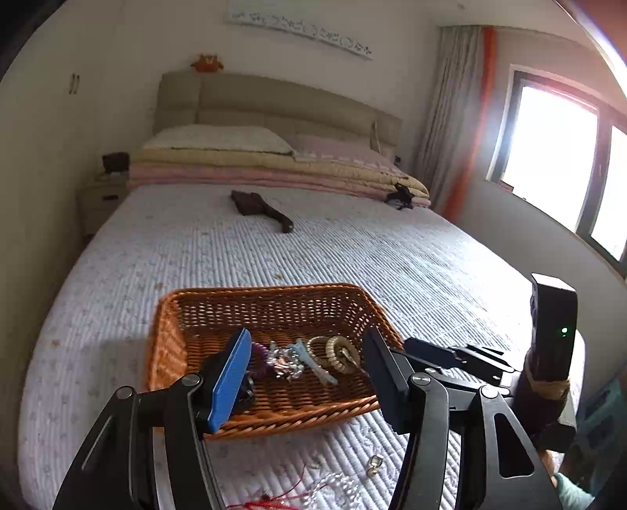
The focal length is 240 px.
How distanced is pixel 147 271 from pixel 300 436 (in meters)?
0.373

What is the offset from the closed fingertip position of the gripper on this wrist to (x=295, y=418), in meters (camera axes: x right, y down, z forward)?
(-0.011, 0.091, 0.046)

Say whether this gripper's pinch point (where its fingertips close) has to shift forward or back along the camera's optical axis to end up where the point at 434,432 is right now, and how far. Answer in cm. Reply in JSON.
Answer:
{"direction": "back", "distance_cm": 8.1}

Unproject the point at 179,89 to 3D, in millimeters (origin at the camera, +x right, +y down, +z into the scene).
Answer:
(-800, -1116, 1040)

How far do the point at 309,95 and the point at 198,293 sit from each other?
1.659 metres

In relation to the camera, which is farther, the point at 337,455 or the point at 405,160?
the point at 405,160

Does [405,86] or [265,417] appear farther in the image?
[405,86]

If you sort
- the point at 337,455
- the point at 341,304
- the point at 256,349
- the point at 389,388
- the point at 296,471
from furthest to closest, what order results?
the point at 341,304 → the point at 256,349 → the point at 337,455 → the point at 296,471 → the point at 389,388

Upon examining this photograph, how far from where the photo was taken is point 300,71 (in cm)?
134.5

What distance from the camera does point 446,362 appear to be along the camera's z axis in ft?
0.588

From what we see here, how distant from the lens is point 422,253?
2.429 ft

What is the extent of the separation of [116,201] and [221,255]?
1.226 m

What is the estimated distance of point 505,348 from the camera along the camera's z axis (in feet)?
1.279

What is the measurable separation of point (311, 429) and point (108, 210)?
1.606m

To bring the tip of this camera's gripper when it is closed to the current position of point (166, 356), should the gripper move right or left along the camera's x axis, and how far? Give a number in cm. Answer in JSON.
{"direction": "left", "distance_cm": 14.9}

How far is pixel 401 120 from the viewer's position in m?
1.715

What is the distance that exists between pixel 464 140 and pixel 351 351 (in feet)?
7.196

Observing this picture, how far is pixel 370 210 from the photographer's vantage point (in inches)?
41.58

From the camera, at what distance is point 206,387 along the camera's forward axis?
0.073 metres

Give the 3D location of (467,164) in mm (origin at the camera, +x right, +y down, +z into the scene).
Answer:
(1370, -886, 1607)

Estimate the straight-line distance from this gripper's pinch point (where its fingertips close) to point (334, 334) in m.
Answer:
0.222

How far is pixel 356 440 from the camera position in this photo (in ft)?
0.711

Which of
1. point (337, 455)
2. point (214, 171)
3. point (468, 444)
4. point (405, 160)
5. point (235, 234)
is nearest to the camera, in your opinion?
point (468, 444)

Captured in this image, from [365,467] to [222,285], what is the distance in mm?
350

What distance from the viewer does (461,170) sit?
168.0 centimetres

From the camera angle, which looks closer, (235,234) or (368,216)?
(235,234)

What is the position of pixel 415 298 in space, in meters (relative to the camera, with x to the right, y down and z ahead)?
(0.235, 0.065, 0.491)
